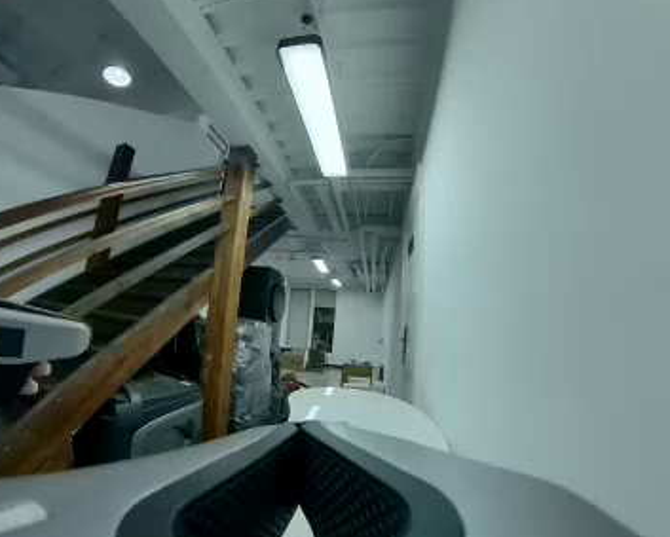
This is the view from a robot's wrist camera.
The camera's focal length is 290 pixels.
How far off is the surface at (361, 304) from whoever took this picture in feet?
Approximately 16 feet
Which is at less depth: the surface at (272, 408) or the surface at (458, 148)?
The surface at (458, 148)
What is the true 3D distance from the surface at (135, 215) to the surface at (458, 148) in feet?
Approximately 9 feet
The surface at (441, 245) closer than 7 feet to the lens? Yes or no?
Yes
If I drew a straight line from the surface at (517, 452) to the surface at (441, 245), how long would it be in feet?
Approximately 3 feet
